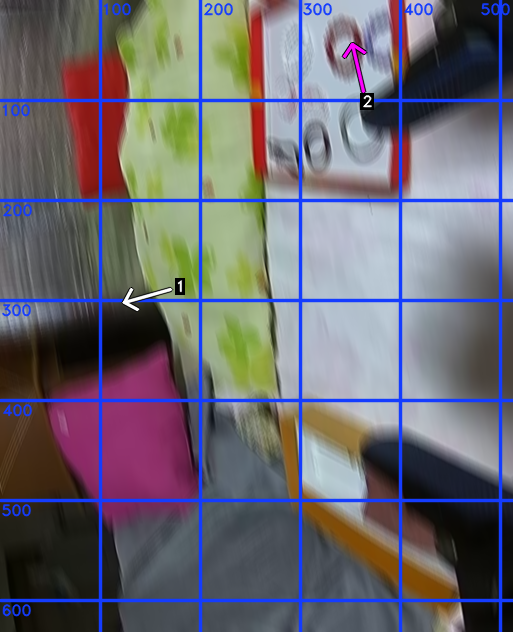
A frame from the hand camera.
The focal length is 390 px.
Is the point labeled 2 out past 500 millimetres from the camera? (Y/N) N
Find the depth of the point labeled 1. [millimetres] 1170
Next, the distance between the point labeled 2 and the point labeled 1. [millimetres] 1007
